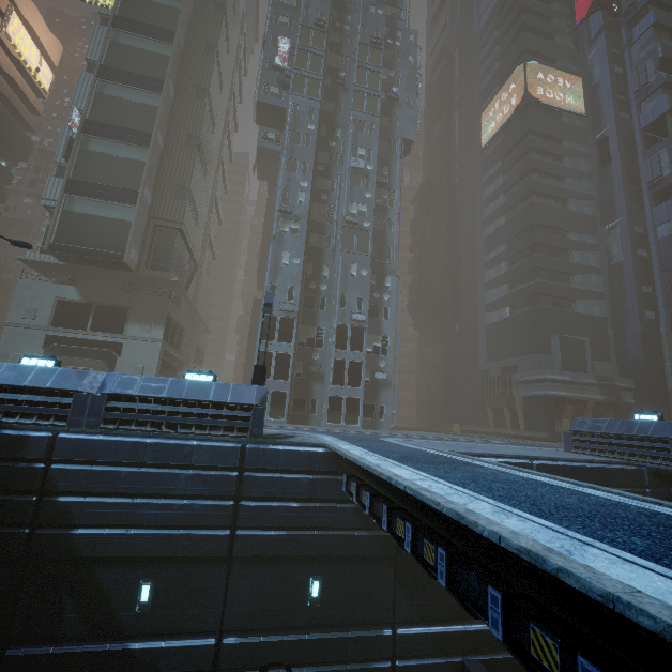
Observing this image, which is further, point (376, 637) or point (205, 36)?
point (205, 36)

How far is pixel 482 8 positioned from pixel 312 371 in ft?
214

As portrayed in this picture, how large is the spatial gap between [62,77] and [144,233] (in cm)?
6785

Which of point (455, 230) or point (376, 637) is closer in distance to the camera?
point (376, 637)

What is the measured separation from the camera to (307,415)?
92.7 ft

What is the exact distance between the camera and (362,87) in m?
34.3

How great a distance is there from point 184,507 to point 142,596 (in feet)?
9.07

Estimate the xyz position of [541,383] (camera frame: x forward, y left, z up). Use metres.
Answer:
(32.38, -19.47, -4.49)

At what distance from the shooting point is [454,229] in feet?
157

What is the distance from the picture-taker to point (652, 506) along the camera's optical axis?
235 inches

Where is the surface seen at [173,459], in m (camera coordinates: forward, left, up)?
(11.66, 5.52, -4.20)

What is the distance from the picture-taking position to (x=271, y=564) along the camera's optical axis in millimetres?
11869

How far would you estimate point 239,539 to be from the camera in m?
11.6

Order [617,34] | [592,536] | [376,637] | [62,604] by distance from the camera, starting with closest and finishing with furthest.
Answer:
[592,536] → [62,604] → [376,637] → [617,34]

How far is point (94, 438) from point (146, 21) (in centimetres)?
4232

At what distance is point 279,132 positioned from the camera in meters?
39.8

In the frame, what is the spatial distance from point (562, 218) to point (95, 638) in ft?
158

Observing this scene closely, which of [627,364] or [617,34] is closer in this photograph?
[627,364]

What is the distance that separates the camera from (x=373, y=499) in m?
9.42

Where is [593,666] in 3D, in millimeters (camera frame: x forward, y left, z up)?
(3161, -2375, -3046)

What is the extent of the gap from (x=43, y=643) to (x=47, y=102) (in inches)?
3666

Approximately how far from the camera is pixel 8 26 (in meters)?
43.6

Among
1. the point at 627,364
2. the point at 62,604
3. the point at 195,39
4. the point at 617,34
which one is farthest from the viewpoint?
the point at 617,34
